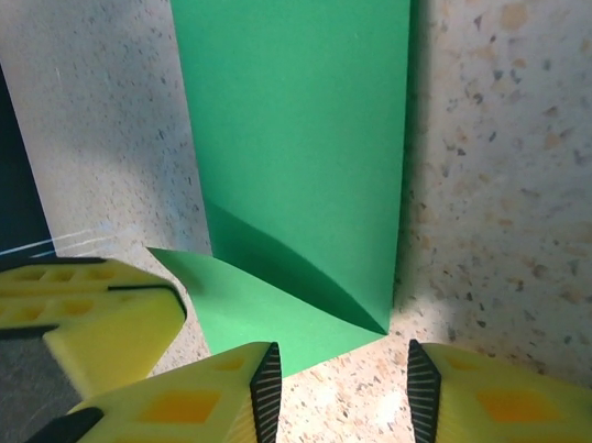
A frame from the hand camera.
Question: Seen from my wrist camera, is the green paper at column 291, row 22 above or below my line, and how far?
A) 2.6 in down B) 2.6 in up
Answer: B)

Question: lateral offset of the green paper at column 291, row 22 from the gripper fingers? I need it in inches.
Answer: 0.5 in to the left

Question: How far away along the pointing direction is the green paper at column 291, row 22 from the gripper fingertips?
A) 0.9 in B) 0.5 in C) 1.6 in D) 3.0 in
Answer: C)

